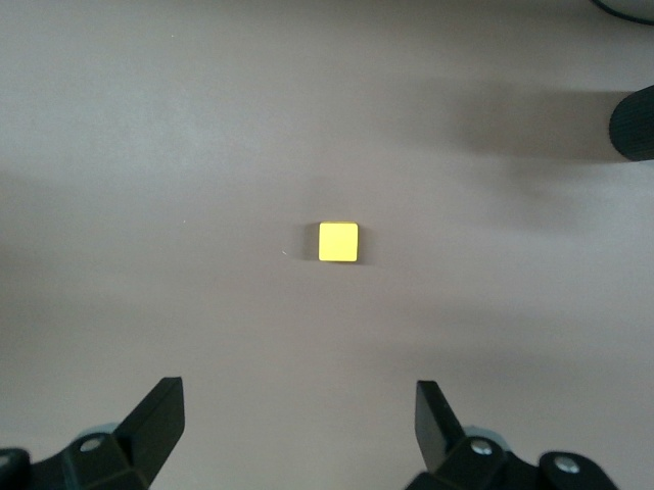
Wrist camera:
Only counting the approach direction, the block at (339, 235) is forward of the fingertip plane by 360 mm.
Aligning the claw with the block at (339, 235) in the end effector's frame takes 27 mm right and 33 mm up.
